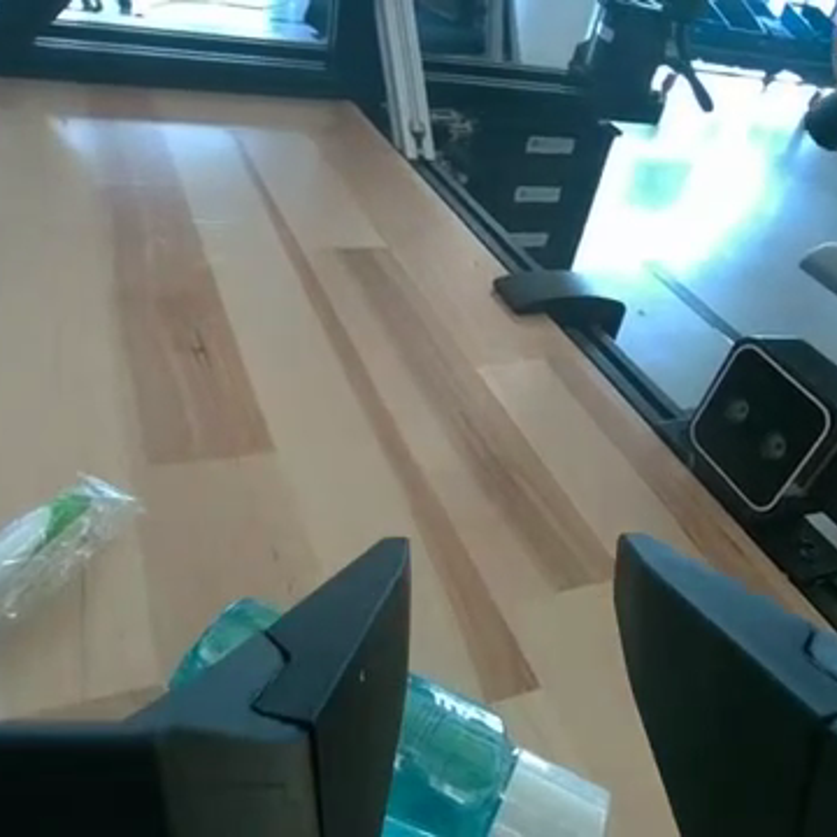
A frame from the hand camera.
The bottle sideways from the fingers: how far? 0.6 centimetres to the left.
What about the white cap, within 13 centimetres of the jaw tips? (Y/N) Y.
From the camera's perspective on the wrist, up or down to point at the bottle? Down.
